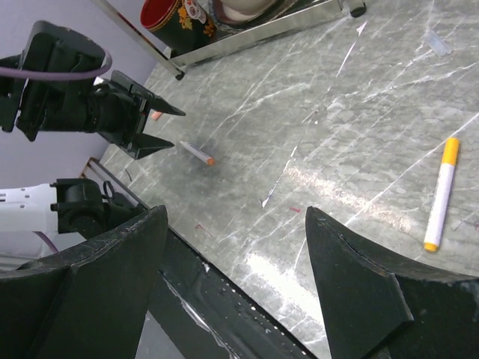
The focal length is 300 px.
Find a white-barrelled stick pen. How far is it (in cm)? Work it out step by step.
Location: (450, 157)
Edges: (430, 250), (452, 137)
Size in the image = √((452 - 430)² + (250 - 137)²) = 115 px
Real size ≈ 12.3 cm
Depth = focal length · real size / size in the image = 300 · 12.3 / 115 = 32.1 cm
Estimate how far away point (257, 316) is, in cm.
37.0
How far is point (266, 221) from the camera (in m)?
0.414
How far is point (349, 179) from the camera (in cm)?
36.7
